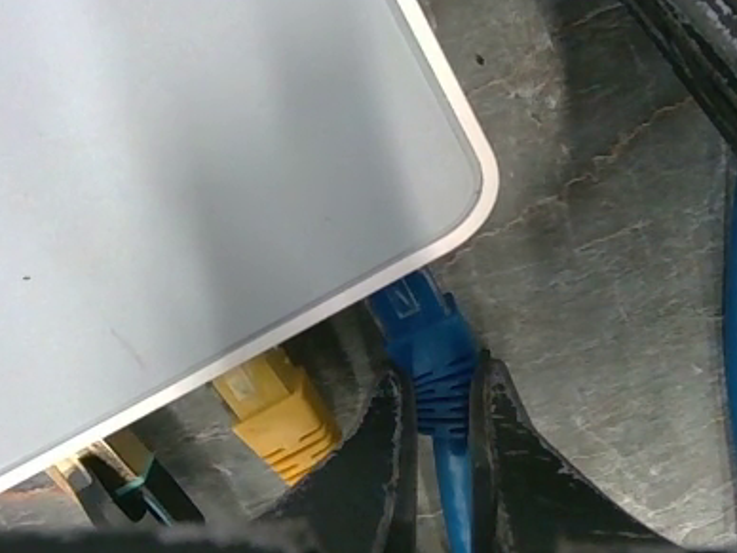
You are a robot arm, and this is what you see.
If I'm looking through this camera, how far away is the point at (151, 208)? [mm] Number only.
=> 127
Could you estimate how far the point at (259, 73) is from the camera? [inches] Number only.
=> 4.8
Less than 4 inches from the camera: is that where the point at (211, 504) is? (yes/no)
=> No
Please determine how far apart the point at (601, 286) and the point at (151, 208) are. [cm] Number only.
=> 7.8
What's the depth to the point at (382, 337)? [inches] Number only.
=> 5.4
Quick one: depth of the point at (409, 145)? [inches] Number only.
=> 4.9
